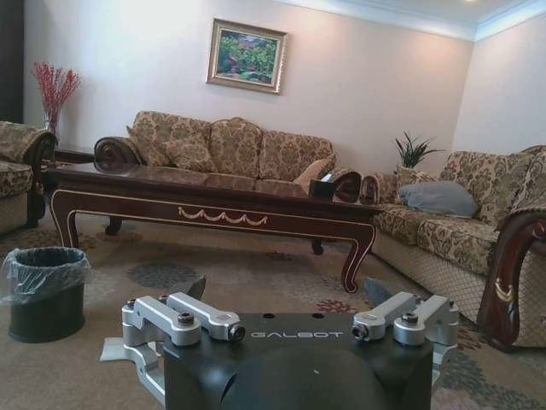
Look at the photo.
> closest to cam between the surface at x=82, y=237 and the surface at x=96, y=325?
surface at x=96, y=325
> Of the two, the surface at x=114, y=368 and the surface at x=328, y=38, which is closest to the camera?
surface at x=114, y=368
> Give the depth of the surface at x=182, y=62 relative to the camera. Measure in feet. Leave out the unit.
11.7
> Distance of the surface at x=239, y=182 from the lens? Measure in feet. Leave out the unit.
7.0
> How far away from the viewer does the surface at x=338, y=188 sit? Measure in feet. Leave out the unit.
9.7
> Give me the direct distance from the surface at x=182, y=62 to the surface at x=82, y=237. Measure in feet. Leave out the unit.
7.3
